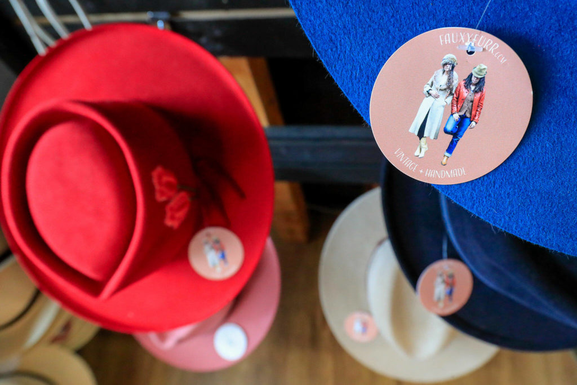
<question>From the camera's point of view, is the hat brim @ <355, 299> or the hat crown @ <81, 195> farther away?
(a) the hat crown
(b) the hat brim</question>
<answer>(b) the hat brim</answer>
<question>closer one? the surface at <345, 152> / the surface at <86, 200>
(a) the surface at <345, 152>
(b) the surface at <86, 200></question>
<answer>(b) the surface at <86, 200></answer>
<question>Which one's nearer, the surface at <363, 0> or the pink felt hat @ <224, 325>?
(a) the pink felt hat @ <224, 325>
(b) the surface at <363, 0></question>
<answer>(b) the surface at <363, 0></answer>
